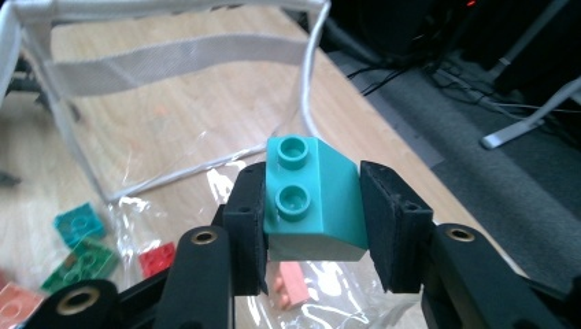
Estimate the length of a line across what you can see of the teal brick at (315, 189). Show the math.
Real size ~ 3.8 cm
Endpoints: (315, 139), (315, 259)
Apparent size = 259 - 139 = 120 px
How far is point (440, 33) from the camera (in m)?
1.646
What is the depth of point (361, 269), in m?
0.321
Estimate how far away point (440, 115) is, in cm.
155.2
